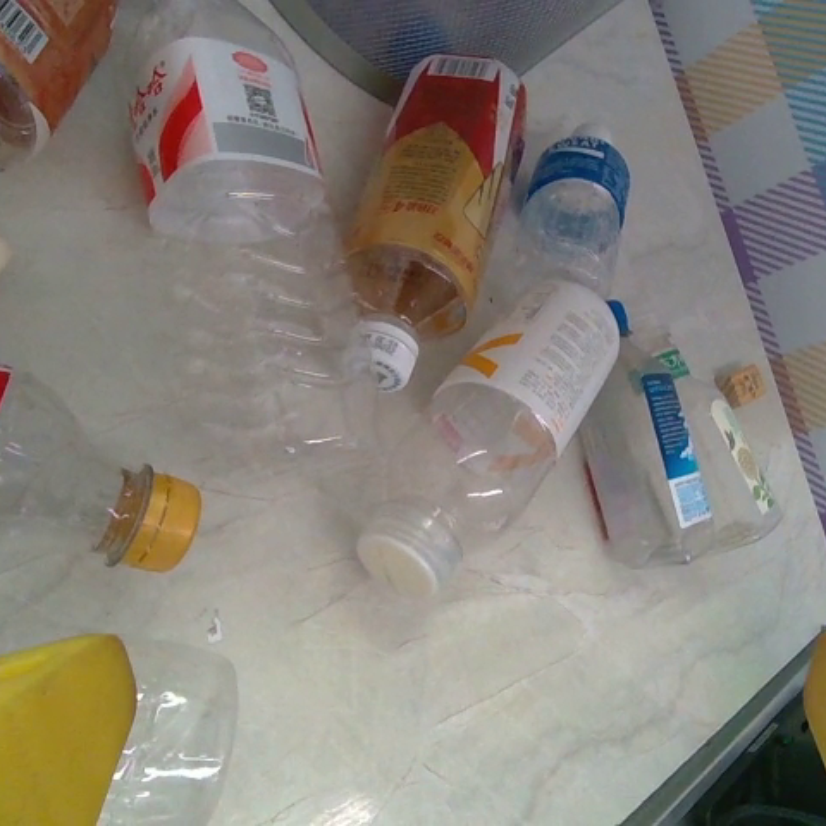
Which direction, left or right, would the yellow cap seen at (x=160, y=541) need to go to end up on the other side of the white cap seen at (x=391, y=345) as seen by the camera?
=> Right.
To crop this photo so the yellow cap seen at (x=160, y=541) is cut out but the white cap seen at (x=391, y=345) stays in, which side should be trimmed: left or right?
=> Left.
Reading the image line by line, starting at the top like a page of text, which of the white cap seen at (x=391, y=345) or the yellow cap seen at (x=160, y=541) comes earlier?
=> The white cap.
